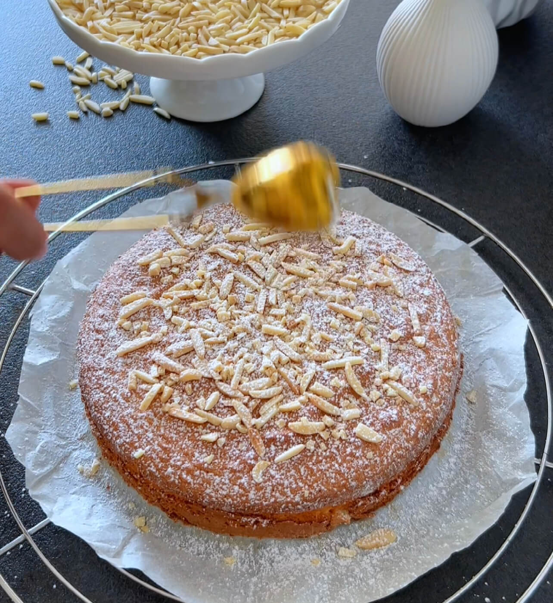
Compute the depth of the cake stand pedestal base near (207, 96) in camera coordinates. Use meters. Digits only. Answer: 0.741
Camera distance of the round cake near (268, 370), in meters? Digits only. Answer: 0.539
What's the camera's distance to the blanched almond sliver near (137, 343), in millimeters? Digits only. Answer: 553
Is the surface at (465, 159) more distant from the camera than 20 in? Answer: Yes.
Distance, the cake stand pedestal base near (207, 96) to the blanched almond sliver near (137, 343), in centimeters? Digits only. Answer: 26.0
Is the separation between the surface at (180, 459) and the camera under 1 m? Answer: Yes.
